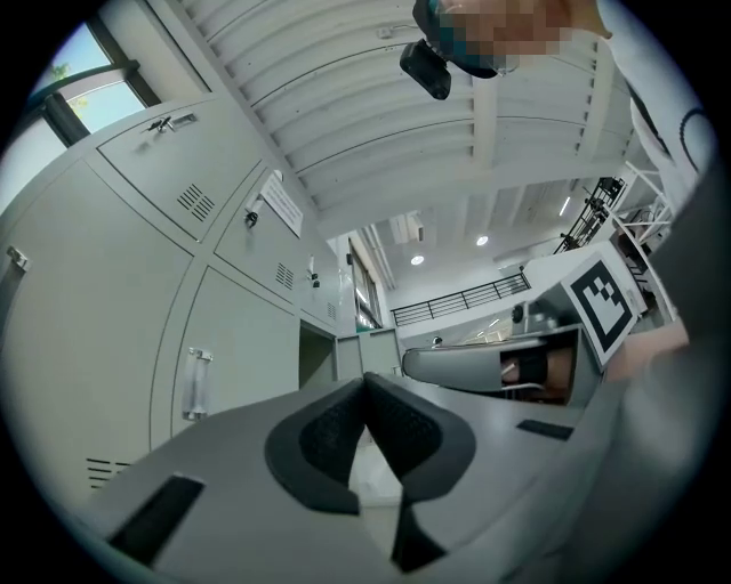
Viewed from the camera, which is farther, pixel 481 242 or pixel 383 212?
pixel 481 242

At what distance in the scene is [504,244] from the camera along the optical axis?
18.934 ft

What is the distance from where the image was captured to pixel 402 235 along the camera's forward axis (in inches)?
212.07

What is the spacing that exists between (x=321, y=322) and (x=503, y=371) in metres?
0.574

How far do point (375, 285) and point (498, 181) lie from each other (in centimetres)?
534.9

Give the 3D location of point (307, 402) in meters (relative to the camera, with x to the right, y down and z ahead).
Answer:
(-0.025, 0.051, 0.067)

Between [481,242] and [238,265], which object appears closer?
[238,265]

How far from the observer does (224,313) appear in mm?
263

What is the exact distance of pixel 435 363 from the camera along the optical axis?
0.370ft

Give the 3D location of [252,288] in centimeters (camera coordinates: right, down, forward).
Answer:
(-24.5, -0.1, 34.6)

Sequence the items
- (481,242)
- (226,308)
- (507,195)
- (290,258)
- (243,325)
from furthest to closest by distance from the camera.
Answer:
(481,242)
(507,195)
(290,258)
(243,325)
(226,308)

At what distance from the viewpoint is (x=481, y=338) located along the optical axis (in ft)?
19.192

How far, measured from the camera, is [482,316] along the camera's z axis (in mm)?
5783

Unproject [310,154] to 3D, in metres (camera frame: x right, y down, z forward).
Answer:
(-0.473, -1.197, 1.276)

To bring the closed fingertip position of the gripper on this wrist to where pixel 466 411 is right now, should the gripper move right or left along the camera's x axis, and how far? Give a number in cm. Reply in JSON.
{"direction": "right", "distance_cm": 3.1}

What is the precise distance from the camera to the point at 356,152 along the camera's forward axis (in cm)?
131.8

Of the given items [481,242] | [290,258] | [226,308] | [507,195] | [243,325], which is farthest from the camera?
[481,242]

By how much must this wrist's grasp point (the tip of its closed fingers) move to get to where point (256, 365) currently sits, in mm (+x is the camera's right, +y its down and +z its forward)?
(-221, 102, 186)

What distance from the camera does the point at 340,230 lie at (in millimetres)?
1784

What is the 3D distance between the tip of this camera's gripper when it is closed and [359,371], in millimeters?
568

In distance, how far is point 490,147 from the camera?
1.120m

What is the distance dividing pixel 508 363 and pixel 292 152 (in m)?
1.841

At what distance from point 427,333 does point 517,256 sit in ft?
16.651

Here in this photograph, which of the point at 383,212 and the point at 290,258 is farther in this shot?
the point at 383,212

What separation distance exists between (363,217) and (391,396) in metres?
1.766

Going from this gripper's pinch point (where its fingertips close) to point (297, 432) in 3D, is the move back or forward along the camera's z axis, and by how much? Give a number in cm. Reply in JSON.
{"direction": "back", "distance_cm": 6.3}

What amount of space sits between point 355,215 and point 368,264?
13.277 feet
